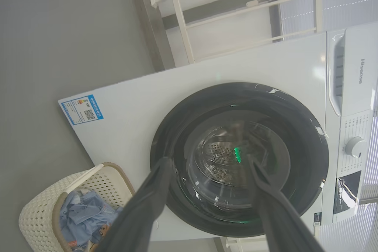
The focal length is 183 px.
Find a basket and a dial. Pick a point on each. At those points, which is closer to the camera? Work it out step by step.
Basket: at (36, 229), depth ≈ 33.1 cm
Dial: at (355, 147), depth ≈ 44.4 cm
Comparison: 33.1 < 44.4
Answer: basket
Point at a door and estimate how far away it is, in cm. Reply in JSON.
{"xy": [308, 147], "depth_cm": 43.8}
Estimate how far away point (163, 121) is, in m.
0.44
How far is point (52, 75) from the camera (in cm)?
49.5
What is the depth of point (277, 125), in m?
0.44
